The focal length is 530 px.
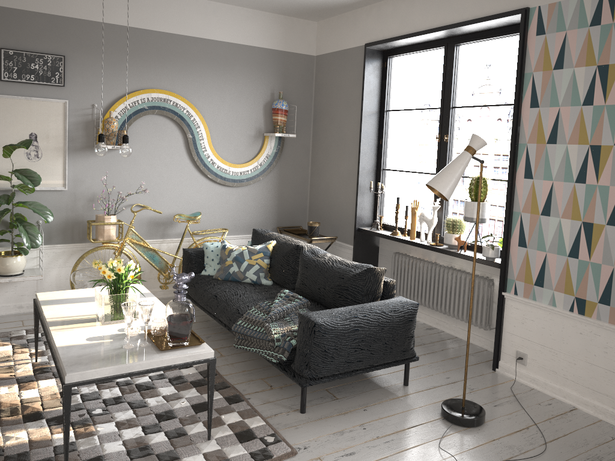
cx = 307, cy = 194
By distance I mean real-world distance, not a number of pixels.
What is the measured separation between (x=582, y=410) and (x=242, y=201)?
3651 mm

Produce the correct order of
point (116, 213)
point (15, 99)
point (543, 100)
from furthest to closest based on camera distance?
point (116, 213)
point (15, 99)
point (543, 100)

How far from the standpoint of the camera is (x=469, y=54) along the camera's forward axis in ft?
142

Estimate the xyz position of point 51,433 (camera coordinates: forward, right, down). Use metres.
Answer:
(2.79, -1.34, 1.25)

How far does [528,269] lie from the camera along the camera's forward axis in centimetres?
373

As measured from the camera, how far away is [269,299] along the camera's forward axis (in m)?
4.06

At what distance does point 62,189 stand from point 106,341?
2406mm

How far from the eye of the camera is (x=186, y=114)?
5.29 meters

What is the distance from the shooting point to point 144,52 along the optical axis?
199 inches

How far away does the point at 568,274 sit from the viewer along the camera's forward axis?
348 centimetres

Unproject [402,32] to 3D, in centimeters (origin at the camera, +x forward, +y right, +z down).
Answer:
(481, 86, -146)

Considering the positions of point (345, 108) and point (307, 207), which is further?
point (307, 207)

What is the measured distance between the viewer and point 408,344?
348 centimetres

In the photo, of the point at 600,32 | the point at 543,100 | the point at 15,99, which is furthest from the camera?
the point at 15,99

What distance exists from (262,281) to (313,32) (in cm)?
302

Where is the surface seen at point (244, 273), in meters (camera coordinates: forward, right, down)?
(4.47, -0.53, 0.67)

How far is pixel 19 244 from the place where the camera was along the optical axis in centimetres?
459

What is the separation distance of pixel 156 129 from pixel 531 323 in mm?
3708

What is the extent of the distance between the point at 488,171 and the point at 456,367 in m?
40.2

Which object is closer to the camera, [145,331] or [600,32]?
[145,331]

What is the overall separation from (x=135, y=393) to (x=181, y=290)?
3.12 feet

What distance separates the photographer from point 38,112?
4.61 meters

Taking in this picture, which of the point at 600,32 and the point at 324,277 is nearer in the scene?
the point at 600,32
